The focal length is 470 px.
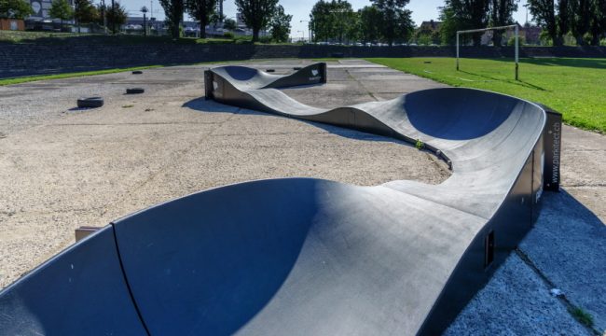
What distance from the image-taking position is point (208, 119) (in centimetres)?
1006

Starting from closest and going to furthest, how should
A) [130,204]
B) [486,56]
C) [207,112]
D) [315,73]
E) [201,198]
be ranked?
[201,198] < [130,204] < [207,112] < [315,73] < [486,56]

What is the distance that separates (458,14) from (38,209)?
65.7 metres

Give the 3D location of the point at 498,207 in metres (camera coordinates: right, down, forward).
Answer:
(1.19, 0.24, 2.88)

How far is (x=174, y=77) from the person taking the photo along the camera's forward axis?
22594 mm

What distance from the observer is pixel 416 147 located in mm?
6938

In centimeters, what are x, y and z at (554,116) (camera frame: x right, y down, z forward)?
(245, -50, 461)

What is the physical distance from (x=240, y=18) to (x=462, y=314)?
6265cm

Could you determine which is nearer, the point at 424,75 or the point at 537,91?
the point at 537,91

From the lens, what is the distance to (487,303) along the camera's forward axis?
9.13 ft

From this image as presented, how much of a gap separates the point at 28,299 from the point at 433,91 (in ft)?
22.7

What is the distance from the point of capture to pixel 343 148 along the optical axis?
274 inches

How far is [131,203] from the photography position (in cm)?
466

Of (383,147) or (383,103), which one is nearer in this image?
(383,147)

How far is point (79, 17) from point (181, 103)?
64.1 m

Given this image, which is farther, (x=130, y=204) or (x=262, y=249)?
(x=130, y=204)

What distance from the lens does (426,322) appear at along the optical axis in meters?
2.03

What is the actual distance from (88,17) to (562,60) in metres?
60.6

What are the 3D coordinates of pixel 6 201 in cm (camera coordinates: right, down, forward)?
(-305, 34, 487)

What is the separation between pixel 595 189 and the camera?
4.77m

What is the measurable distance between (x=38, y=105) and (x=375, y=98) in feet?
30.1

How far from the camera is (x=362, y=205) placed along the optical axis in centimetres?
310

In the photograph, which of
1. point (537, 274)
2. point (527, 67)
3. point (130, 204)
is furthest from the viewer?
point (527, 67)
